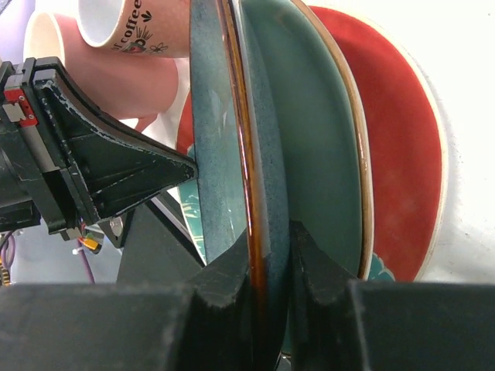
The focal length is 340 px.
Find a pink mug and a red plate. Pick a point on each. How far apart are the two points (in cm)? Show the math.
Pink mug: at (128, 83), depth ≈ 27.7 cm
Red plate: at (406, 131), depth ≈ 18.6 cm
Gap in the image plane ≈ 20.4 cm
Depth gap = 27.7 - 18.6 = 9.1 cm
Distance = √(gap in the image plane² + depth gap²) = √(20.4² + 9.1²) = 22.3 cm
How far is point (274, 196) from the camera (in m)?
0.101
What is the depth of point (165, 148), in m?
0.253
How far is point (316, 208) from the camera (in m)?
0.140
